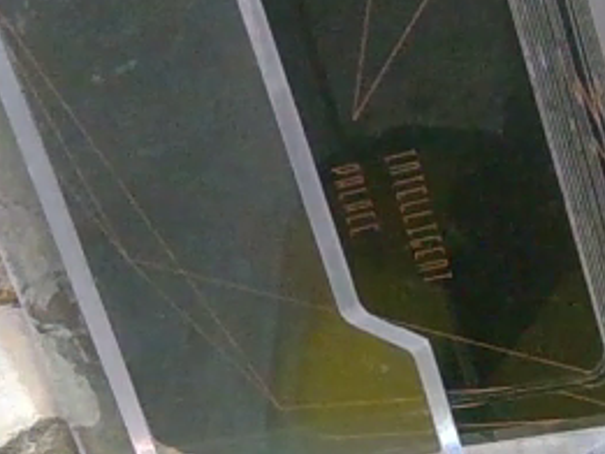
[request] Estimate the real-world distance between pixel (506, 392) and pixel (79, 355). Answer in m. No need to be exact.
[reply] about 0.05 m
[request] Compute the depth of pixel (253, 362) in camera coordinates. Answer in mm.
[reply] about 108 mm
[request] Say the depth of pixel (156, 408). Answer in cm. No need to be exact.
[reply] about 12 cm
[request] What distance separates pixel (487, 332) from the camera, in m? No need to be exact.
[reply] about 0.10 m
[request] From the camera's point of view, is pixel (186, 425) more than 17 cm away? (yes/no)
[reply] no
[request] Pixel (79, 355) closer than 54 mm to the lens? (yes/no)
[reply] no
